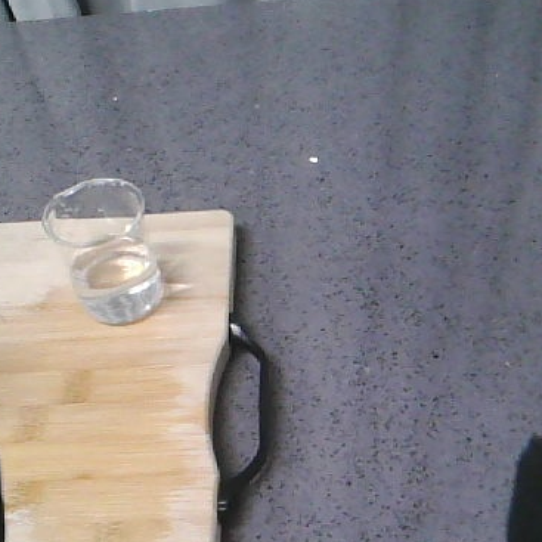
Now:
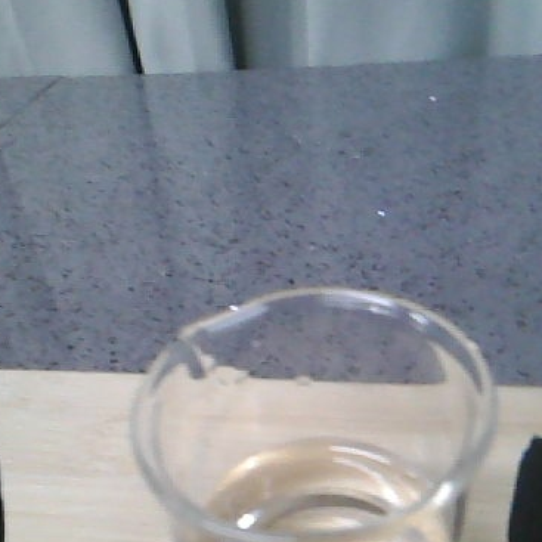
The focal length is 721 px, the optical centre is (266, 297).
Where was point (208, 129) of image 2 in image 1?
[66, 68]
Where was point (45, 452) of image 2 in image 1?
[7, 256]
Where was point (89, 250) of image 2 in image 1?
[3, 159]
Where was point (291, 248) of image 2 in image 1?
[118, 151]
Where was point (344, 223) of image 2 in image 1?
[148, 133]
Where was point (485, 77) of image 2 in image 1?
[243, 20]
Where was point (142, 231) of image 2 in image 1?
[33, 145]
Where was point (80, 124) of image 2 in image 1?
out of view
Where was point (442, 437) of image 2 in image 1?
[172, 234]
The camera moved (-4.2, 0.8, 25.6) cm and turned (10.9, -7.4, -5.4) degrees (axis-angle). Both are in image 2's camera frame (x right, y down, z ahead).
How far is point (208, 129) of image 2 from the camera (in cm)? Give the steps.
In image 1: (66, 68)
Lens distortion: small
Without the rotation = (66, 68) rotated by (-10.9, 7.4, 5.4) degrees = (184, 204)
Parallax in y = 204 − 129 = 75 px
Pixels from centre = 204 − 297 = -93 px
Depth = (focal length × move down − pixels from centre × move ahead) / parallax = (721 × 0.8 − (-93) × 25.6) / 75 = (576.8 − (-2380.8)) / 75 = 2957.6 / 75 = 39.4 cm
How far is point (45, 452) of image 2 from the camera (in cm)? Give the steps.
In image 1: (7, 256)
Lens distortion: small
Without the rotation = (7, 256) rotated by (-10.9, 7.4, 5.4) degrees = (106, 374)
Parallax in y = 374 − 452 = -78 px
Pixels from centre = 374 − 297 = 77 px
Depth = (focal length × move down − pixels from centre × move ahead) / parallax = (721 × 0.8 − 77 × 25.6) / (-78) = (576.8 − 1971.2) / (-78) = -1394.4 / (-78) = 17.9 cm
